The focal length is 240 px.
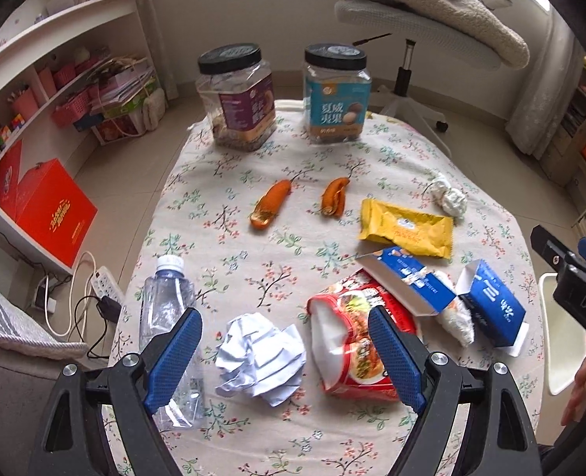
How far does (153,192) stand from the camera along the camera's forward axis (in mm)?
703

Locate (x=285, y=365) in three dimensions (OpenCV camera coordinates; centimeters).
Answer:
(-0.6, 10.6, 18.0)

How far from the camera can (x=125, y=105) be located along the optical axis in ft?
2.40

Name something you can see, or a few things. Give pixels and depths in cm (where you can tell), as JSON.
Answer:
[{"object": "floral tablecloth", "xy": [290, 239], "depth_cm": 28.5}, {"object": "crumpled white paper ball", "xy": [261, 360], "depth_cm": 18.0}, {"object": "opened blue box", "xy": [407, 282], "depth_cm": 19.7}, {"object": "clear plastic bottle", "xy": [165, 313]}, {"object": "red noodle packet", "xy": [352, 340], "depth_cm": 17.1}, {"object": "red box", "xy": [52, 212]}]

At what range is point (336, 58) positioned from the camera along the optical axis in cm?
25.4

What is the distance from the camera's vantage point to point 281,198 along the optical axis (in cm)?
30.4

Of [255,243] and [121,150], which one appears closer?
[255,243]

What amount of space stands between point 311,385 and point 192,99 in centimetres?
135.2

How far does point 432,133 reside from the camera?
0.69m

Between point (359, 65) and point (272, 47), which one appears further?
point (272, 47)

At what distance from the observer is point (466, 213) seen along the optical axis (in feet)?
1.01

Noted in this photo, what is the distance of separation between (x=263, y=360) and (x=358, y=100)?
358mm

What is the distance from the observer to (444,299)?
0.608 feet

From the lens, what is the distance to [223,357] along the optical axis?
0.14 meters

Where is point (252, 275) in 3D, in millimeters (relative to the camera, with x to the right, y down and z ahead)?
(-45, 42, 263)

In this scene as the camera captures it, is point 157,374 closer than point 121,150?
Yes

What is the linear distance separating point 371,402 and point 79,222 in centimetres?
94.2

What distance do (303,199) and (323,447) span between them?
29.5 cm
